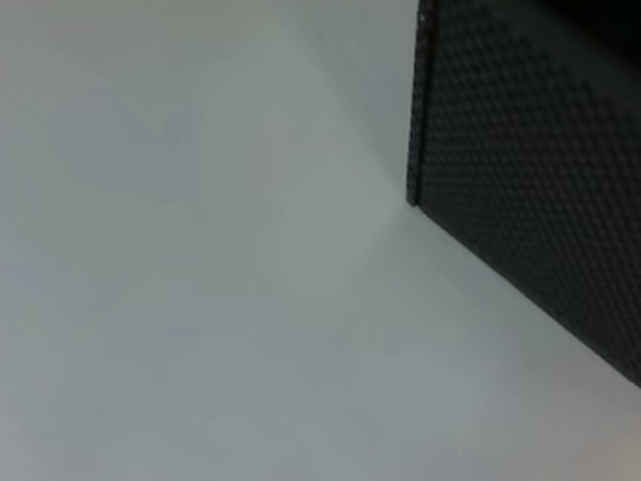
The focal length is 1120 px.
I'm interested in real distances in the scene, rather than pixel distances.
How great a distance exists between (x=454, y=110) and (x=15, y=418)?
0.382 feet

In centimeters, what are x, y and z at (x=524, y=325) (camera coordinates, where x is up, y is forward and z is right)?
(-1.8, 23.7, 4.3)

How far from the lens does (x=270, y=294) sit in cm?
24.2

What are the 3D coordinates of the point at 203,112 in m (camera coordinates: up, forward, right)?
(0.029, 0.256, -0.027)

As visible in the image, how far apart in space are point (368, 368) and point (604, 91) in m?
0.107

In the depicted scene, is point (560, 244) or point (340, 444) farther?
point (340, 444)

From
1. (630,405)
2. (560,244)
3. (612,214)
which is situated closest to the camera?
(612,214)

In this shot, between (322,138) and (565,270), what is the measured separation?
2.72 inches

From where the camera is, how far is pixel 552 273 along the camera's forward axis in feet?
0.704

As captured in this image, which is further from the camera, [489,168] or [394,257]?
[394,257]

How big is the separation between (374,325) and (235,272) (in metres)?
0.032

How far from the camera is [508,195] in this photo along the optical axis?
0.652 ft

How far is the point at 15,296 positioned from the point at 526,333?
11.0cm

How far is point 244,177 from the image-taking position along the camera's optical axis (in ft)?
0.821

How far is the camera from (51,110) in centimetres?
25.8

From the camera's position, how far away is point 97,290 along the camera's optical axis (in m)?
0.244

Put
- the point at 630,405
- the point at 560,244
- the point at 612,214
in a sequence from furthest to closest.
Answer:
the point at 630,405 > the point at 560,244 > the point at 612,214

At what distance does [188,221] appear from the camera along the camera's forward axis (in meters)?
0.248

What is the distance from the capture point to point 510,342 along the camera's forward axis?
0.774 ft

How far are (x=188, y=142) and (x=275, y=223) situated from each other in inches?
1.11

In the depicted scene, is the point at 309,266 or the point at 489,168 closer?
the point at 489,168

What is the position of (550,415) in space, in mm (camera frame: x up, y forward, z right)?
(-36, 231, 47)

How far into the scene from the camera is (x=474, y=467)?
0.229 meters
